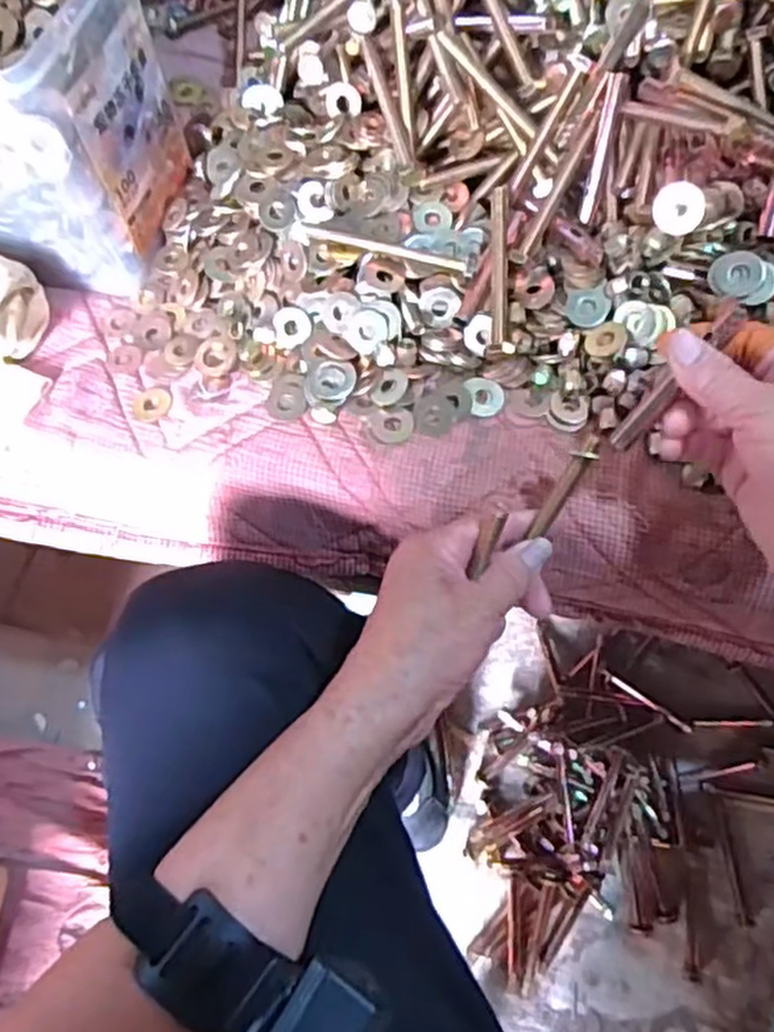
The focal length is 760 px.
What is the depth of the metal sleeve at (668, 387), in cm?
36.5
